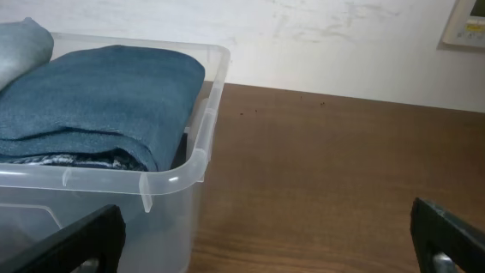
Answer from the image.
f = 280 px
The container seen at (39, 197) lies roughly 0.159 m from the fingertips.
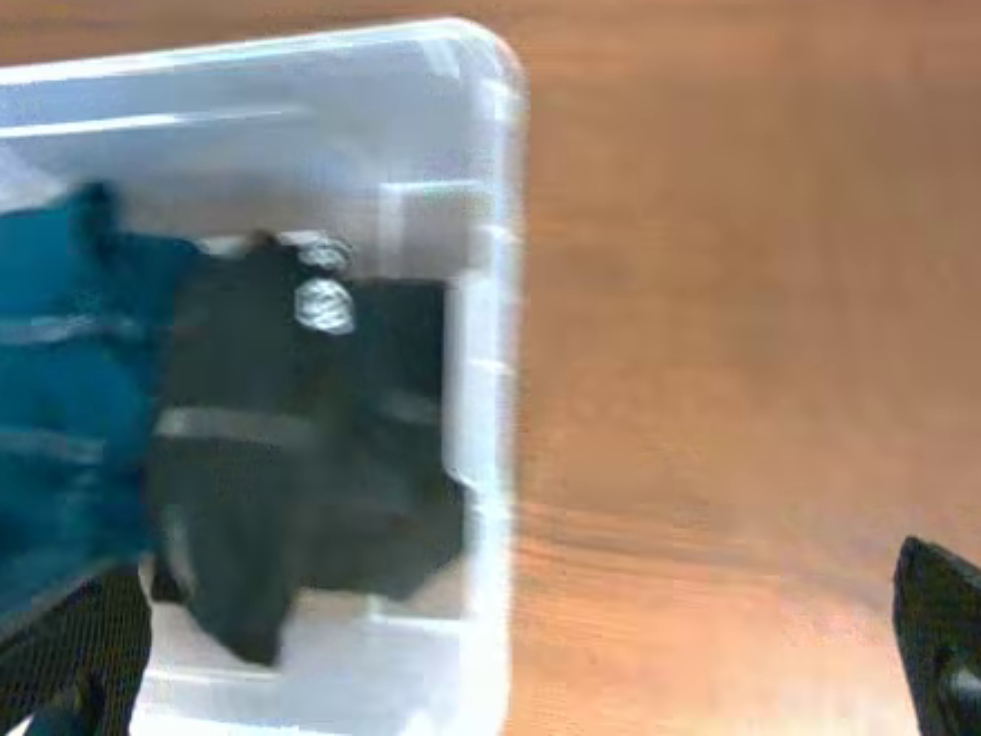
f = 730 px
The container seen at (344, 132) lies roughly 0.319 m from the fingertips.
